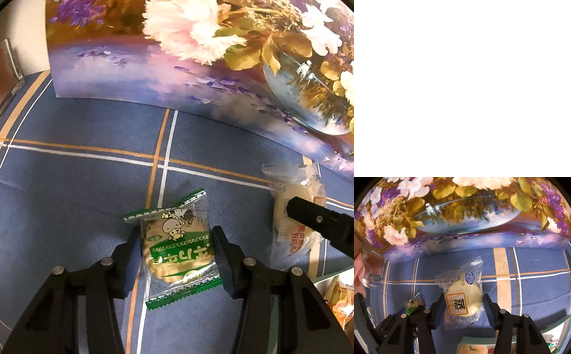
[request] Camera distance of the point at (486, 300)? No need to be exact.
[reply] 10 cm
[request] Tell which is farther away: the point at (510, 263) or the floral painting seen at (462, 217).
[reply] The point at (510, 263)
[request] Camera distance of the floral painted panel seen at (462, 211)? No need to be exact.
[reply] 9 cm
[request] What is the depth value of the point at (445, 251)? No need to be exact.
[reply] 18 cm
[request] camera to the point at (471, 344) distance pls
No need to be exact.
[reply] 10 cm
